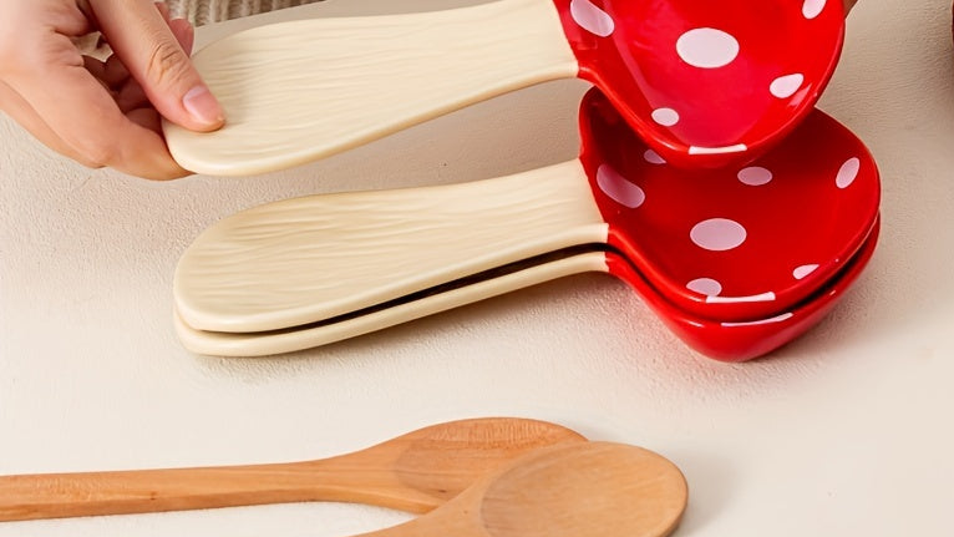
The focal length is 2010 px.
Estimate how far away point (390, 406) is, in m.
0.653
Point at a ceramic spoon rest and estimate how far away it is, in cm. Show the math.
Pixel: (543, 213)
Edge pixels: (179, 268), (877, 198)
Span in the image = sqrt((877 - 179)^2 + (268 - 198)^2) = 702 px
Real span ≈ 23.8 cm
Distance = focal length * real span / span in the image = 2010 * 23.8 / 702 = 68.1 cm
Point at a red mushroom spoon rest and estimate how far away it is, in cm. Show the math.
Pixel: (539, 273)
Edge pixels: (176, 328), (848, 288)
Span in the image = sqrt((848 - 176)^2 + (328 - 288)^2) = 673 px
Real span ≈ 22.3 cm
Distance = focal length * real span / span in the image = 2010 * 22.3 / 673 = 66.6 cm
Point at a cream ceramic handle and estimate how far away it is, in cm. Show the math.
Pixel: (395, 309)
Edge pixels: (186, 346), (604, 261)
Span in the image = sqrt((604 - 186)^2 + (346 - 261)^2) = 427 px
Real span ≈ 14.2 cm
Distance = focal length * real span / span in the image = 2010 * 14.2 / 427 = 66.8 cm
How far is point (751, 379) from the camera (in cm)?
65.8
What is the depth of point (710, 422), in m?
0.640
